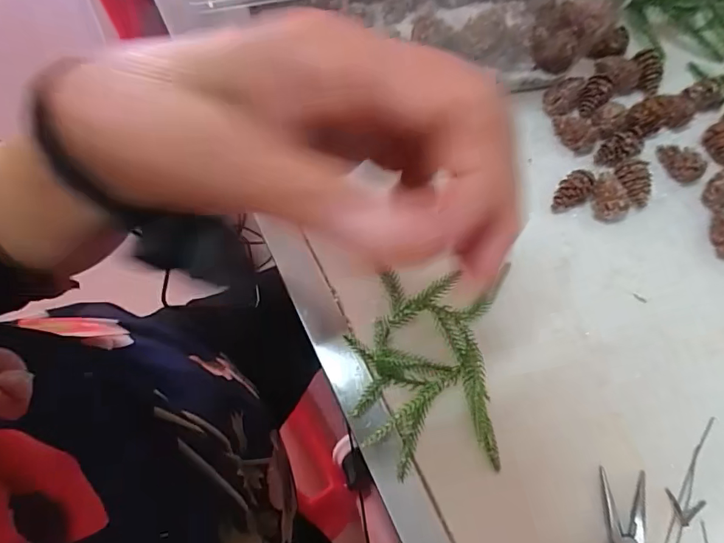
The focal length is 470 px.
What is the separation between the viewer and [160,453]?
0.275m

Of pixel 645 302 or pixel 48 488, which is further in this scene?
pixel 645 302

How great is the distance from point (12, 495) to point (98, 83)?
17.4cm

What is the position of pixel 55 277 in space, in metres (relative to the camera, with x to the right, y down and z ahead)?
(-0.188, 0.004, 0.286)

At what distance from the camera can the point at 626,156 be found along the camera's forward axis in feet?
1.133

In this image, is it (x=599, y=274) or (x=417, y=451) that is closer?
(x=417, y=451)

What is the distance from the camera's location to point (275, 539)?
350mm

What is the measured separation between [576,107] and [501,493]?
0.287 m

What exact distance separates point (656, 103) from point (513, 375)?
0.769 ft

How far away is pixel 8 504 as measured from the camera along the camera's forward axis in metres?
0.194

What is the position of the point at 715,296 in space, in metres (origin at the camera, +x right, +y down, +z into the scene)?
(0.252, 0.018, 0.332)

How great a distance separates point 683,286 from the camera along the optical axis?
1.100 ft

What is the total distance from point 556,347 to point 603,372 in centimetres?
3.4

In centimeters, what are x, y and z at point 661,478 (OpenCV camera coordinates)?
(19.0, 13.2, 29.6)

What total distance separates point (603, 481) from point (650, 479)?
0.096ft

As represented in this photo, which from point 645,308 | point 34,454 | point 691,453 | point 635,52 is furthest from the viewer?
point 635,52

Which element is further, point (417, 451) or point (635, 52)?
point (635, 52)

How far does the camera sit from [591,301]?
0.335 metres

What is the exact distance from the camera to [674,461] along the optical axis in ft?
0.982

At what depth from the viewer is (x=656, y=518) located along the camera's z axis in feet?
0.943

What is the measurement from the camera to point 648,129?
1.150 feet

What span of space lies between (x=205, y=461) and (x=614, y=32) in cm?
44.1

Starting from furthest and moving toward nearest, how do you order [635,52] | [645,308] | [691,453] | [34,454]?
[635,52] → [645,308] → [691,453] → [34,454]
